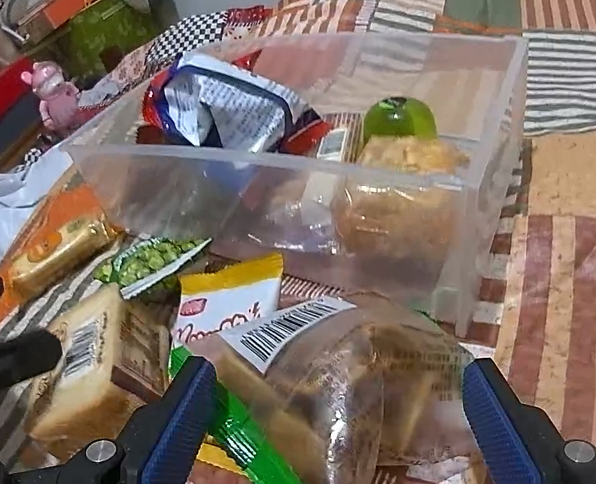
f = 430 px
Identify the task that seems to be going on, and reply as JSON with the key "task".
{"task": "sorting packaged food items into or out of a bin"}
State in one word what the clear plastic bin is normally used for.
Storage
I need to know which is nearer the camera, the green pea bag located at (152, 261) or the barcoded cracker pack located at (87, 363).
The barcoded cracker pack is nearer.
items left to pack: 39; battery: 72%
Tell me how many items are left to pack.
There are 39 items left to pack.
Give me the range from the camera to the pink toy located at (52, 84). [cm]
The camera is 92.9 centimeters from the pink toy located at (52, 84).
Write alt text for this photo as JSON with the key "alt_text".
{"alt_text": "A gripper reaches toward packaged snacks scattered beside a clear plastic bin on a patterned patchwork cloth."}
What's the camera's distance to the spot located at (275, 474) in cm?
Roughly 9.4 centimeters from the viewpoint.
